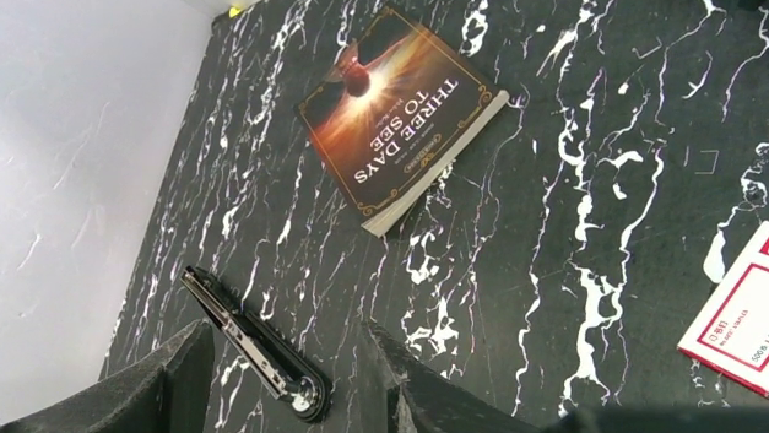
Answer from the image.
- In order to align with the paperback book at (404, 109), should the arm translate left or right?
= right
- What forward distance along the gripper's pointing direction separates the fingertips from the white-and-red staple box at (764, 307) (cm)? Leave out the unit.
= 5.0
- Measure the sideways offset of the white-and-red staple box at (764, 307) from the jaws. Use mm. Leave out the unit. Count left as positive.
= -208
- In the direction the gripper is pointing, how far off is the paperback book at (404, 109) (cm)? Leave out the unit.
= 30.8
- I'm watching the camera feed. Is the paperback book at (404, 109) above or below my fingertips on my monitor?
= above
